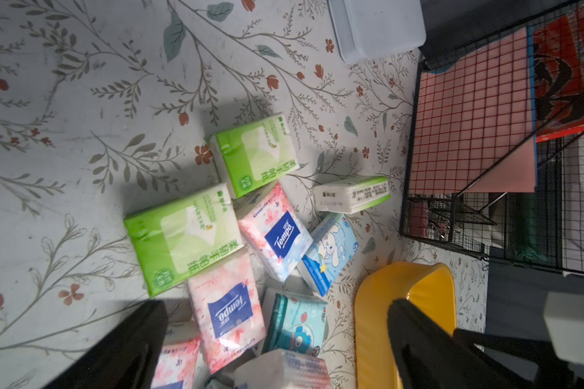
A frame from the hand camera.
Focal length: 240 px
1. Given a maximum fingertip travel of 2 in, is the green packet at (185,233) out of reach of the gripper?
yes
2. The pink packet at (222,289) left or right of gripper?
left
